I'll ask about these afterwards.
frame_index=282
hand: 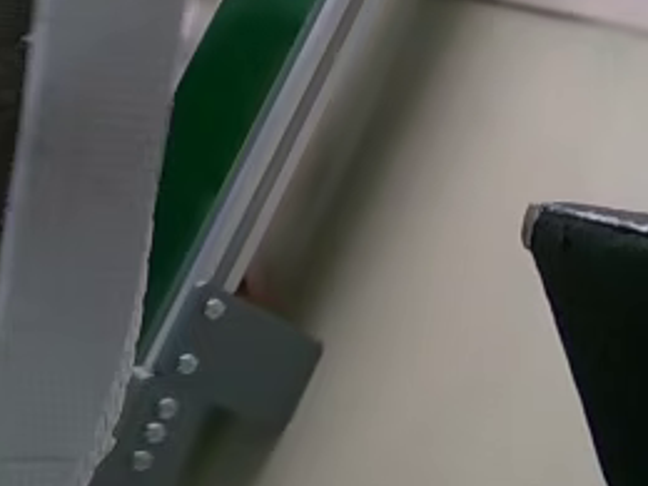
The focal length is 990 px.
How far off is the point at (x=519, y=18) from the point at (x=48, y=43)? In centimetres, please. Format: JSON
{"estimate_cm": 33.8}
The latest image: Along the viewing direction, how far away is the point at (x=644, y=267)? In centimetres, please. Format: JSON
{"estimate_cm": 8.7}
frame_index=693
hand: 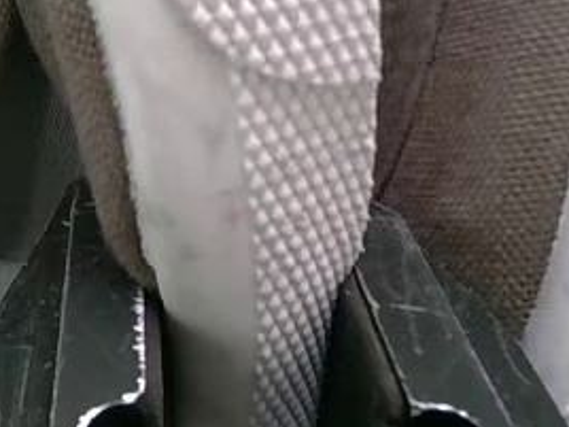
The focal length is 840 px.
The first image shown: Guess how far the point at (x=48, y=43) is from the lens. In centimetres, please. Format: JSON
{"estimate_cm": 10.3}
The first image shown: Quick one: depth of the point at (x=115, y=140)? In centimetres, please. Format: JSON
{"estimate_cm": 11.2}
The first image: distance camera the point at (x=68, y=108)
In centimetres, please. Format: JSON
{"estimate_cm": 10.8}
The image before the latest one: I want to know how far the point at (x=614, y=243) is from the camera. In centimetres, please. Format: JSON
{"estimate_cm": 9.3}
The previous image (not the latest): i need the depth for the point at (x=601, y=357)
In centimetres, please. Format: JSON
{"estimate_cm": 9.6}
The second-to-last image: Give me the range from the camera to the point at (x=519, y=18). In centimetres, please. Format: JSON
{"estimate_cm": 41.5}
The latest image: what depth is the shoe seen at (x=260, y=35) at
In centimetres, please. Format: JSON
{"estimate_cm": 6.0}
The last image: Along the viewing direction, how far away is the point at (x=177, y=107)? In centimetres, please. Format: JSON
{"estimate_cm": 6.0}
